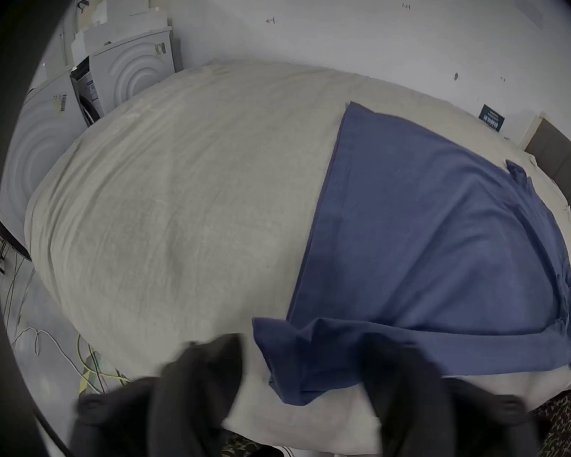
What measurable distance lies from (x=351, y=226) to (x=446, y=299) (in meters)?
0.109

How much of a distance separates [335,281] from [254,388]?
0.097 m

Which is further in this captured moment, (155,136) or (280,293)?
(155,136)

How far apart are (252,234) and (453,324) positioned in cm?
19.6

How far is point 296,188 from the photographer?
20.3cm

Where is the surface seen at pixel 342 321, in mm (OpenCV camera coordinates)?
(38, 63, 123)

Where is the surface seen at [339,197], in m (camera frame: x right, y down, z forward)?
(0.053, -0.031, 0.195)

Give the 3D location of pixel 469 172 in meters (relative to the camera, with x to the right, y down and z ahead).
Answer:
(0.317, -0.109, 0.244)

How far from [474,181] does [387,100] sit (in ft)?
1.094

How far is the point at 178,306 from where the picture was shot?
13.1cm

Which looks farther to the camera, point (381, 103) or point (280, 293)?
point (381, 103)

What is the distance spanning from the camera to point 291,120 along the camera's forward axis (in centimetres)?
29.8

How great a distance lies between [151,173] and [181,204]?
94 millimetres

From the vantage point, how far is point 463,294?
0.129 metres

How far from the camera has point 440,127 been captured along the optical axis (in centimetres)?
36.5

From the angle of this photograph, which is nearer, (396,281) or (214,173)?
(396,281)

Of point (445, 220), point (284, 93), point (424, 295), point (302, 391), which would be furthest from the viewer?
point (284, 93)

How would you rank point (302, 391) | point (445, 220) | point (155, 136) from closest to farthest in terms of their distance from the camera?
point (302, 391)
point (445, 220)
point (155, 136)

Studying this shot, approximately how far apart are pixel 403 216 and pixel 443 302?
0.095 meters

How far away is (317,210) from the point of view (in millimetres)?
184

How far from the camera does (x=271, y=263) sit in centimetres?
15.3

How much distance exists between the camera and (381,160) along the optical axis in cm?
24.0

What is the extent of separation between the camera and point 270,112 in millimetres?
319
